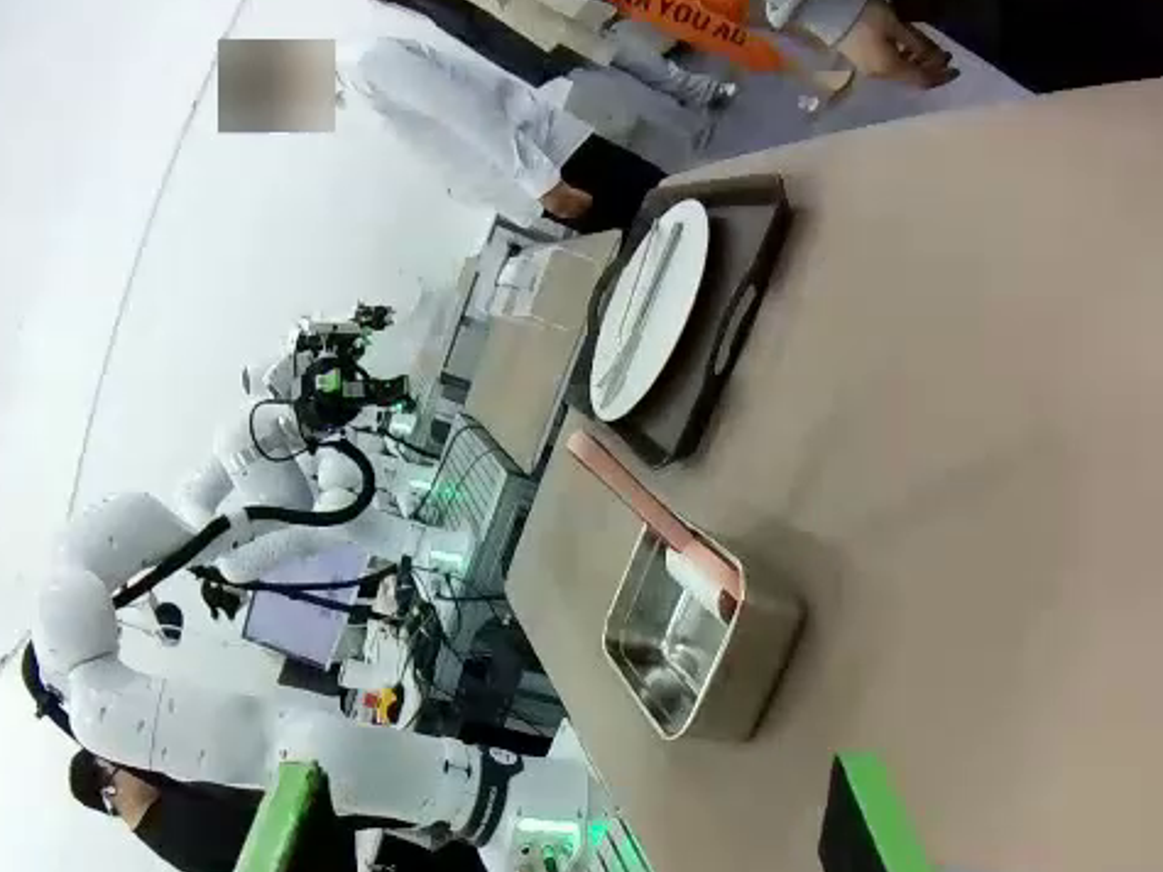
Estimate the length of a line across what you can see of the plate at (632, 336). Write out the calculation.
Physical size ≈ 26.3 cm
Opposite edges: (602, 419), (693, 200)
Size in pixels = sqrt((693 - 602)^2 + (419 - 200)^2) = 237 px
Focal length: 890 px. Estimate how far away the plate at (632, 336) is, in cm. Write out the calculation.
Distance from the camera = focal length * physical size / size in pixels = 890 * 26.3 / 237 = 98.8 cm
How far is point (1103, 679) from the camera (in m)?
0.34
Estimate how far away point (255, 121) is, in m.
3.43
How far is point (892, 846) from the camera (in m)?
0.11
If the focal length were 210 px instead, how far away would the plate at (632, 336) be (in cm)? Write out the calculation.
Distance from the camera = focal length * physical size / size in pixels = 210 * 26.3 / 237 = 23.3 cm
